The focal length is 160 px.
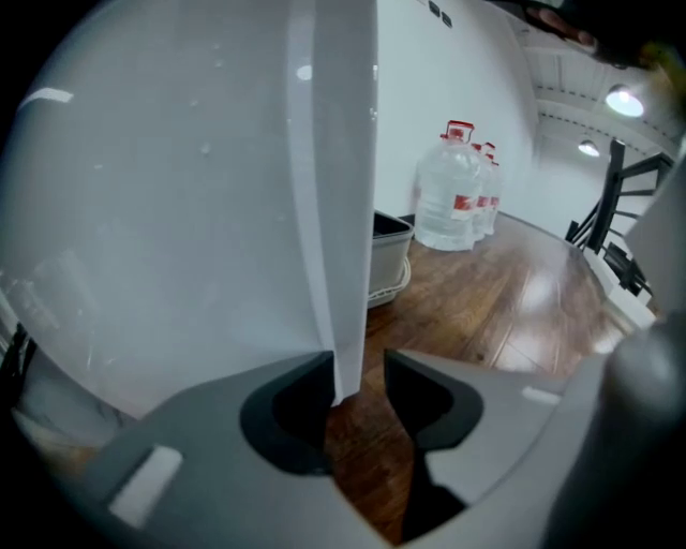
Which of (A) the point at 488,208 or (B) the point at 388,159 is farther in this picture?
(A) the point at 488,208

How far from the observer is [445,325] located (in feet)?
1.099

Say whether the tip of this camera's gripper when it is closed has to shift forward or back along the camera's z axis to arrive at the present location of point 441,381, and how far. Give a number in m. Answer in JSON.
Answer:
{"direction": "back", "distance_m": 0.053}

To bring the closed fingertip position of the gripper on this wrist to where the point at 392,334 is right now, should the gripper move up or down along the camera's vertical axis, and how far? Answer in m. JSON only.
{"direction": "down", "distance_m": 0.078}

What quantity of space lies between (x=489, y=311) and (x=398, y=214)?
0.529m

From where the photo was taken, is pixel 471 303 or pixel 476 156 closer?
pixel 471 303

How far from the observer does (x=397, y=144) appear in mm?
516

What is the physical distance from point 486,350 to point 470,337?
1.86 inches

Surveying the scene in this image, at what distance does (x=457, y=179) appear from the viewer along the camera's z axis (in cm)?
49.3

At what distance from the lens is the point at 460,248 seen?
629 mm

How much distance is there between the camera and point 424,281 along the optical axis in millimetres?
465

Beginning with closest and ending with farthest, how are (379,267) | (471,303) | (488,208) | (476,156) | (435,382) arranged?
1. (435,382)
2. (379,267)
3. (471,303)
4. (476,156)
5. (488,208)

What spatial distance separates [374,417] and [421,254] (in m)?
0.554

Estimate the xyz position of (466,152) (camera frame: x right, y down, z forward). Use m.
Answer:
(0.459, -0.465, 0.453)

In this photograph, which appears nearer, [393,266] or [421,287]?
[393,266]

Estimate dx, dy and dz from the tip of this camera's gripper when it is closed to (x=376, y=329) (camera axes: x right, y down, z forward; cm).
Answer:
(5.3, 7.0, 22.3)

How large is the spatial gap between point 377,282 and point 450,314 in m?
0.214

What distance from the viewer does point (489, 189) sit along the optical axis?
0.629 m

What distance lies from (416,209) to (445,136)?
0.350m

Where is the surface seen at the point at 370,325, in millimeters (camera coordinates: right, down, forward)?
(48, 117, 342)

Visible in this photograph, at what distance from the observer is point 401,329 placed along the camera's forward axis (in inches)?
13.02

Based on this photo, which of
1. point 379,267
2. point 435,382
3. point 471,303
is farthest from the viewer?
point 471,303

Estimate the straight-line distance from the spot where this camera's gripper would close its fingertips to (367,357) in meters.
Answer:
0.205

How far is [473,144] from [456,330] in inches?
35.30

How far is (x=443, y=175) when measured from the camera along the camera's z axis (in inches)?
20.48

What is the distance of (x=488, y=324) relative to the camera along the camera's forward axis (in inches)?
12.79

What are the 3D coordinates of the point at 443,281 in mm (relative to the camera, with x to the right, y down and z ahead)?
(299, 29, 466)
